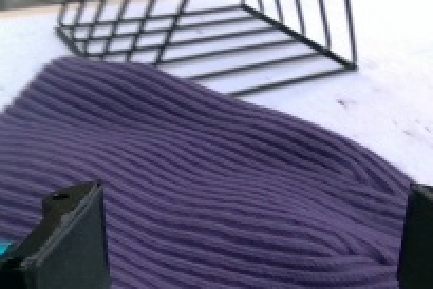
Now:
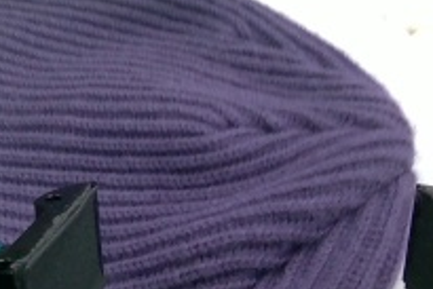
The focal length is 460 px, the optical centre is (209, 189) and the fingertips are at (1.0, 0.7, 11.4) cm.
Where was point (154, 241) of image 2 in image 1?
out of view
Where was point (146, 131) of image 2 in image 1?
[282, 246]
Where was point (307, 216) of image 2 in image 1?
out of view
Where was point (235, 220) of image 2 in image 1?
out of view
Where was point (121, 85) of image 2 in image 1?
[261, 205]
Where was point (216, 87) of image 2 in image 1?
[338, 219]
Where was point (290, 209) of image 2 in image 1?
out of view
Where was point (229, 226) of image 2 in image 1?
out of view
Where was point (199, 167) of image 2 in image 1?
[322, 283]
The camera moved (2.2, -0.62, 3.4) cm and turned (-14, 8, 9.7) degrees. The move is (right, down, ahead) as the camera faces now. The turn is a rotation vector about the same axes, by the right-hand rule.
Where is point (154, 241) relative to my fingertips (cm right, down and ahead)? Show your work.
Same point in image 1: out of view, so can't triangulate
Estimated depth ≈ 12.2 cm
Right of the camera = (x - centre x) · depth / focal length = (154 - 209) · 12.2 / 460 = -1.5 cm
Down from the camera = (y - centre y) · depth / focal length = (241 - 189) · 12.2 / 460 = 1.4 cm
From the fingertips = (right, down, depth) - fingertips = (-1.5, 1.4, 12.2) - (1.0, 0.7, 11.4) = (-2.5, 0.7, 0.8) cm
Would closing now pinch that exact spot? maybe
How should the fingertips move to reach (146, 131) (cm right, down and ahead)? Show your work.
Same point in image 1: (282, 246)
Lens distortion: small
Corrected for the turn = (282, 246) rotated by (14, -8, -9.7) degrees = (216, 126)
Disparity in x = 216 - 146 = 70 px
Pixels from centre = 216 - 209 = 7 px
Depth = (focal length · move right - pixels from centre · move ahead) / disparity = (460 · 2.2 - 7 · 3.4) / 70 = (1012 - 23.8) / 70 = 988.2 / 70 = 14.1 cm
Right of the camera = (x - centre x) · depth / focal length = (146 - 209) · 14.1 / 460 = -1.9 cm
Down from the camera = (y - centre y) · depth / focal length = (131 - 189) · 14.1 / 460 = -1.8 cm
From the fingertips = (right, down, depth) - fingertips = (-1.9, -1.8, 14.1) - (1.0, 0.7, 11.4) = (-2.9, -2.5, 2.7) cm
Would closing now pinch that exact spot? no
